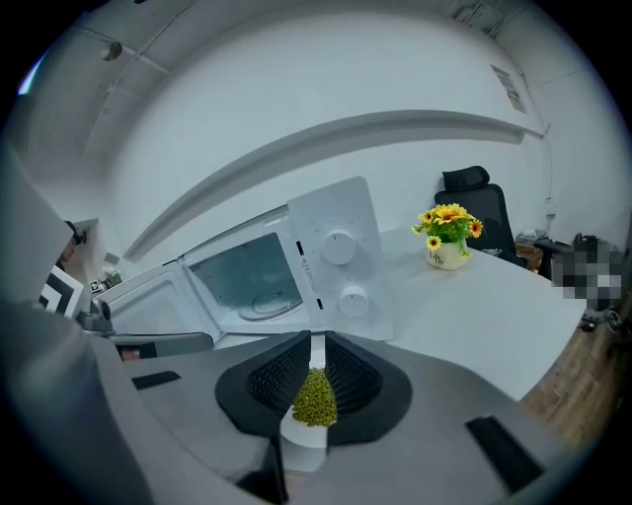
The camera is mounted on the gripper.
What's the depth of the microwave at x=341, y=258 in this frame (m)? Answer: 0.161 m
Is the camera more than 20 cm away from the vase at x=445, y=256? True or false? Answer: True
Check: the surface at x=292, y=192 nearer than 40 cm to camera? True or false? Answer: False
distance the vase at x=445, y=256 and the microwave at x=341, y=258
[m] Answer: 0.347 m
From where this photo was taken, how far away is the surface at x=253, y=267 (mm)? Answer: 546 mm
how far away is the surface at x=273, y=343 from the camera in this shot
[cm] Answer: 8.4 cm
